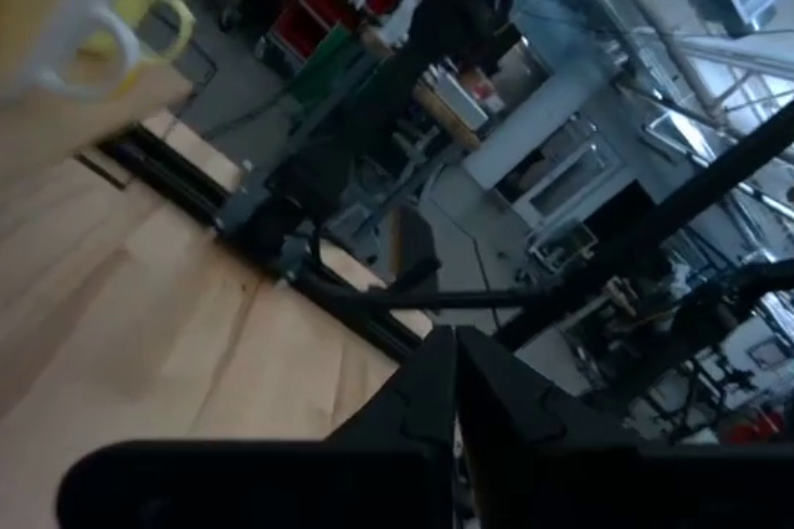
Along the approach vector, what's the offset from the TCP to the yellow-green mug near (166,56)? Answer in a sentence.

The yellow-green mug near (166,56) is 34.5 cm ahead.

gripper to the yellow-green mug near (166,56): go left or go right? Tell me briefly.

From what I can see, left.

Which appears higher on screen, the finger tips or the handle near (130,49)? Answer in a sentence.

In the photo, the handle near (130,49) appears higher than the finger tips.

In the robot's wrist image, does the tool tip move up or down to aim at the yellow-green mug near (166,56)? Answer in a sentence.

It has to go up to point at the yellow-green mug near (166,56).

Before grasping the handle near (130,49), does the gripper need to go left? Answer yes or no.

Yes

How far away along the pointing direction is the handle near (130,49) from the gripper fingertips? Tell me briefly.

Roughly 19.2 cm ahead of the tips.

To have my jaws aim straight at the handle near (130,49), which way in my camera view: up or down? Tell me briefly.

Up from the camera's view.

